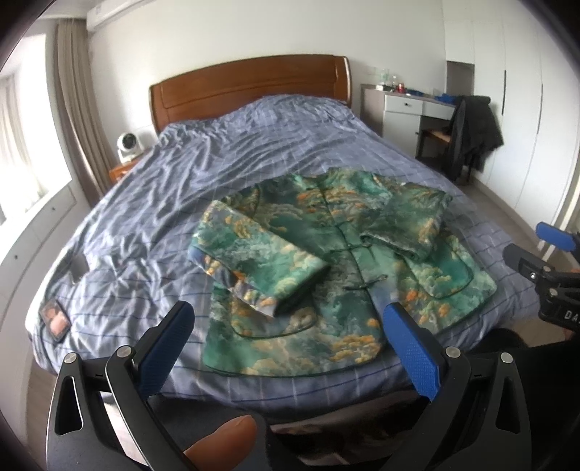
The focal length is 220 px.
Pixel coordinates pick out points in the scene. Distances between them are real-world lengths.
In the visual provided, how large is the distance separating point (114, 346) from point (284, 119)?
1558 millimetres

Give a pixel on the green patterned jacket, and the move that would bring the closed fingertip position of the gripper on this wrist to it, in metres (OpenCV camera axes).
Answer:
(326, 275), offset (0.067, 0.029, 0.252)

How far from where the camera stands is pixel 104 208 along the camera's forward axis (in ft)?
2.372

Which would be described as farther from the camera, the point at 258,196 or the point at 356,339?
the point at 258,196

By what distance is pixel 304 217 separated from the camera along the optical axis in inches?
21.39

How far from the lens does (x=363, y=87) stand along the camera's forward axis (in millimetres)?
1733

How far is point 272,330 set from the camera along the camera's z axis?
314 mm

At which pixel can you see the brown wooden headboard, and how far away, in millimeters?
(250, 86), 1565 millimeters

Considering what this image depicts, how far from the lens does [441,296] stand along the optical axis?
1.040 feet

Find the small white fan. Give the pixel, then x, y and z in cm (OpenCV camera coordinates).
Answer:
(127, 142), at (-155.0, -93.1, 159.6)

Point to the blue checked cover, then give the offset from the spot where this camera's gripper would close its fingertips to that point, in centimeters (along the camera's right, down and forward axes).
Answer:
(261, 144), offset (-14.2, -54.1, 98.7)

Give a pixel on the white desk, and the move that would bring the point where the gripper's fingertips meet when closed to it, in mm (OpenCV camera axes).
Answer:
[402,108], offset (983, -1156, 1360)

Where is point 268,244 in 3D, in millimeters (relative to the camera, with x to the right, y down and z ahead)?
(-38, 10, 437)

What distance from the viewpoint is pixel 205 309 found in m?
0.369

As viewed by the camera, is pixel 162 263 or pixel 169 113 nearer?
pixel 162 263

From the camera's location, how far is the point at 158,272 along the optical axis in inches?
17.46

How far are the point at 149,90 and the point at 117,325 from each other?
6.720ft

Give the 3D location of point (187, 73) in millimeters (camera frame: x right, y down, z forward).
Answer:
(-868, -1441, 1396)

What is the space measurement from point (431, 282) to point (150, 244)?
0.659 m

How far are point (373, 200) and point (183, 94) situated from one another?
1.874 m

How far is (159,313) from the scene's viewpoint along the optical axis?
0.366 metres

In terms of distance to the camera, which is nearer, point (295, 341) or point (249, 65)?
point (295, 341)
